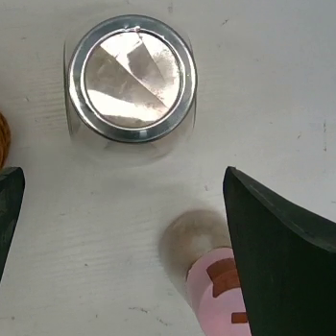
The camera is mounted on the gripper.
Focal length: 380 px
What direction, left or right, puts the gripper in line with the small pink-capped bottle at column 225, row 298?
Right, no doubt.

